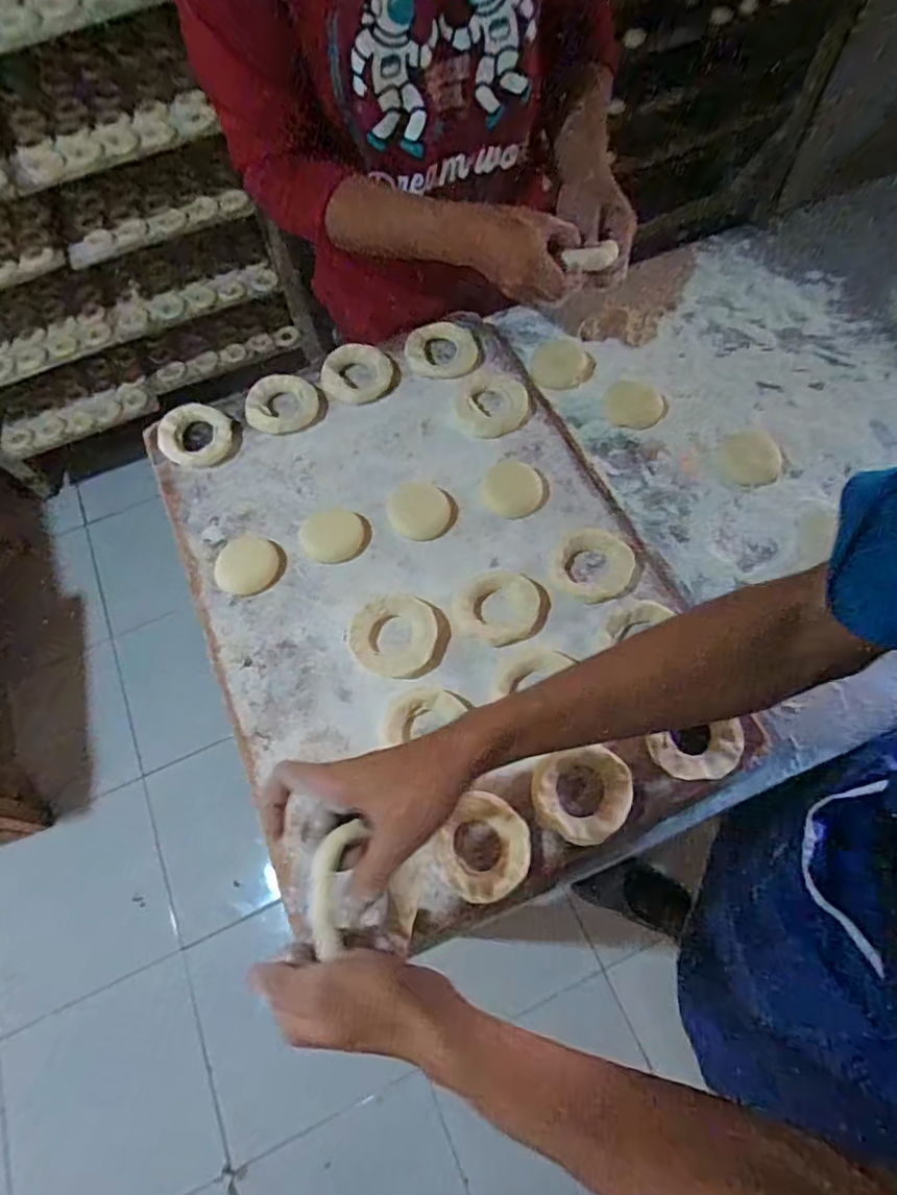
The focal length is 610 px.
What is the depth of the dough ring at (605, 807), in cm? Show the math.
Endpoints: (530, 795), (633, 795)
True size ≈ 8.4 cm
Size in pixels = 633 − 530 = 103 px
Depth = focal length × true size / size in pixels = 610 × 8.4 / 103 = 49.7 cm
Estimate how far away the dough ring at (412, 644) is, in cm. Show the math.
Endpoints: (347, 637), (450, 637)
True size ≈ 9.5 cm
Size in pixels = 450 − 347 = 103 px
Depth = focal length × true size / size in pixels = 610 × 9.5 / 103 = 56.3 cm
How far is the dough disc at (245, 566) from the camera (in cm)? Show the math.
Endpoints: (213, 566), (284, 566)
True size ≈ 7.0 cm
Size in pixels = 284 − 213 = 71 px
Depth = focal length × true size / size in pixels = 610 × 7.0 / 71 = 60.1 cm
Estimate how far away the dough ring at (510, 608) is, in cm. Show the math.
Endpoints: (452, 608), (549, 608)
True size ≈ 9.0 cm
Size in pixels = 549 − 452 = 97 px
Depth = focal length × true size / size in pixels = 610 × 9.0 / 97 = 56.6 cm
